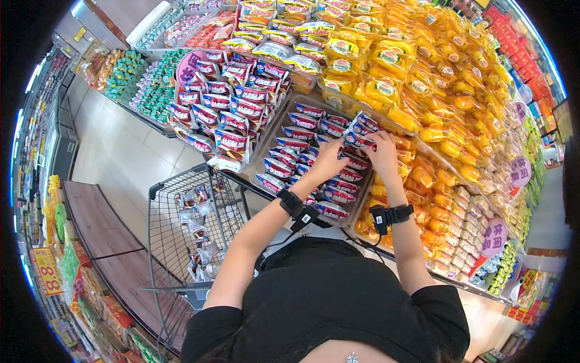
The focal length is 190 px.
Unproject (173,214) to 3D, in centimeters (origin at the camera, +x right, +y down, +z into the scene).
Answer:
(-63.1, 16.9, 80.0)

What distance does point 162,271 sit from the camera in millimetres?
596

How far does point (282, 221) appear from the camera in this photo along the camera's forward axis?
0.378 m

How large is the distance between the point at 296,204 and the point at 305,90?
369mm

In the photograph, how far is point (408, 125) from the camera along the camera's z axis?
0.382 meters

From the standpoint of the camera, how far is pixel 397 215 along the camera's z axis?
0.360m

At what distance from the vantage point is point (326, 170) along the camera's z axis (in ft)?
1.328

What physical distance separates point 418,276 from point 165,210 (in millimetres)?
1010

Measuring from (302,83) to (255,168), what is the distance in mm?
287

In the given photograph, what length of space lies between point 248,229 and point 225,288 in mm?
120

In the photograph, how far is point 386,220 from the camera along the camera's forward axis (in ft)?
1.231

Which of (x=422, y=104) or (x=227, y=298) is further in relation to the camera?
(x=422, y=104)

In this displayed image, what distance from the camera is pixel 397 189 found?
1.195 ft

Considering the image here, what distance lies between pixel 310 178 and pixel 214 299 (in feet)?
0.975

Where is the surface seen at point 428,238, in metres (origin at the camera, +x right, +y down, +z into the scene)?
(0.373, 0.160, 0.404)

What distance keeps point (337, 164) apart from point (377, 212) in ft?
0.471

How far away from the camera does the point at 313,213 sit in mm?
388

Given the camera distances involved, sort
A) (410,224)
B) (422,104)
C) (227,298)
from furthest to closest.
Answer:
(422,104) > (410,224) > (227,298)

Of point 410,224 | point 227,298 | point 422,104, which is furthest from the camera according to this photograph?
point 422,104

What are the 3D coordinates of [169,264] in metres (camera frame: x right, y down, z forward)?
(-0.584, 0.385, 0.653)

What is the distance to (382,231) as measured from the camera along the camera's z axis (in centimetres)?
37.8
